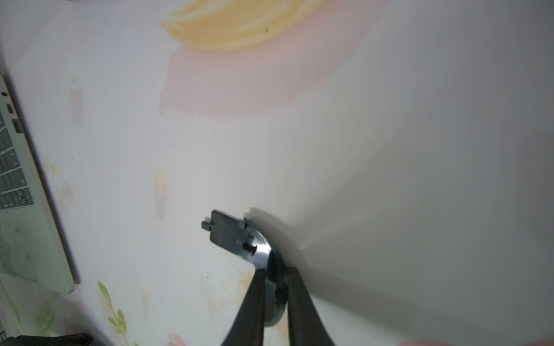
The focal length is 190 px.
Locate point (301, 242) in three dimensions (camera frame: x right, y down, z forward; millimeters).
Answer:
(13, 34, 95)

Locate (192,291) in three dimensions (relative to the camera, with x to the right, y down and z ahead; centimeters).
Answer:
(-5.8, 8.0, 13.6)

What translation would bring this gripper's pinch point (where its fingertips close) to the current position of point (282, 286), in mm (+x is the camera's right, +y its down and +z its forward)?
(4, 4, 1)

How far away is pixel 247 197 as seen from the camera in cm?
10.2

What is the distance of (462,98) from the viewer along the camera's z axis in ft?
0.204

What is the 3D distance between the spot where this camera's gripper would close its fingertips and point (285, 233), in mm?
21

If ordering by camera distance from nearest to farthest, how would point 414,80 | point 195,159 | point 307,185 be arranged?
point 414,80 < point 307,185 < point 195,159

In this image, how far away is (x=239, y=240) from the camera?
0.345 ft

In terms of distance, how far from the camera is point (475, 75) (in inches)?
2.36

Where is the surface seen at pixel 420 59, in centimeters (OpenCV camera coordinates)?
(4.9, -3.4, 6.4)

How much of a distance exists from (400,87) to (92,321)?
1.137 ft

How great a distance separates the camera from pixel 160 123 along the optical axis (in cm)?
11.7

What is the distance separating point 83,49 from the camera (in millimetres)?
132

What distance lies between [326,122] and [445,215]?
53mm

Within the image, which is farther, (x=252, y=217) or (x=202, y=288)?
(x=202, y=288)

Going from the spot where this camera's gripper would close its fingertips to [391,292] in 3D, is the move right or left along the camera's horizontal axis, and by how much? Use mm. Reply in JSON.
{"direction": "right", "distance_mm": 49}

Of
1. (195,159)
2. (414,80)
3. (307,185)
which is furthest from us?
(195,159)

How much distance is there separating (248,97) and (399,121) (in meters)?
0.063

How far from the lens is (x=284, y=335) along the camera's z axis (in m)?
0.111

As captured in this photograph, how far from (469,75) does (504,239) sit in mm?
52

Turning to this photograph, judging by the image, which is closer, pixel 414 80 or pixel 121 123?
pixel 414 80

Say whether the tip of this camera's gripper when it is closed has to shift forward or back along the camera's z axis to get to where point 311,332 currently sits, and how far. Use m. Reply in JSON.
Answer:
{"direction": "back", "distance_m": 0.036}

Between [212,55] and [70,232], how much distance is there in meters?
0.232

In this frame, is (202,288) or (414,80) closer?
(414,80)

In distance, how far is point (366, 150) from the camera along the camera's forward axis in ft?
0.249

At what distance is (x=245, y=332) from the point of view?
0.195ft

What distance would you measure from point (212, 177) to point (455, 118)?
10.7 cm
